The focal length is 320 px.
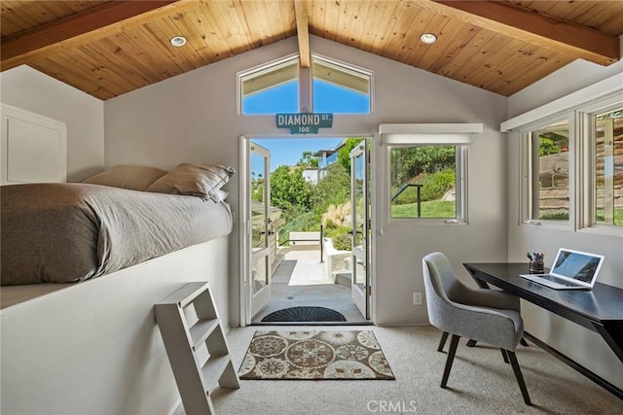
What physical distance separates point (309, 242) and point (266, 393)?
21.1ft

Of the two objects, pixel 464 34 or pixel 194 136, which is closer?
pixel 464 34

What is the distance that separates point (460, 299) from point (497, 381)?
0.60m

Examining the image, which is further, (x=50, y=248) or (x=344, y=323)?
(x=344, y=323)

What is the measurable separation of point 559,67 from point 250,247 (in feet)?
10.5

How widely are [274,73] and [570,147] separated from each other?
279cm

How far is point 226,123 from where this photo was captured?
3316 millimetres

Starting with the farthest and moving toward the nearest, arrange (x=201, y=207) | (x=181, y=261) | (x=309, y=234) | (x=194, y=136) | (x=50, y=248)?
(x=309, y=234) > (x=194, y=136) > (x=201, y=207) > (x=181, y=261) > (x=50, y=248)

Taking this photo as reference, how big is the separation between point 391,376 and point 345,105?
253 cm

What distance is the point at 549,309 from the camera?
72.2 inches

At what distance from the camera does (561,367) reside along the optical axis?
7.98 feet

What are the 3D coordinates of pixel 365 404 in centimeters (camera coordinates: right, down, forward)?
(34, 125, 202)

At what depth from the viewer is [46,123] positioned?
2549 mm

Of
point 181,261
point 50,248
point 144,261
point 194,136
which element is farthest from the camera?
point 194,136

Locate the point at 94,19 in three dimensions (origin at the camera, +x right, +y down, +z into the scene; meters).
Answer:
(-1.44, -1.25, 2.13)

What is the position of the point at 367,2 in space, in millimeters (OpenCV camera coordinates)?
(442, -1621, 2525)

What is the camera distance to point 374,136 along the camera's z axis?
10.8 feet

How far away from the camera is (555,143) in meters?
2.80

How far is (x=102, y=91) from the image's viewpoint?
10.2 ft

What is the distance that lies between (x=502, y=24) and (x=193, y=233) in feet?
8.30

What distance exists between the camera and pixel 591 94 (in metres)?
2.22

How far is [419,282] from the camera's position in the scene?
330 centimetres
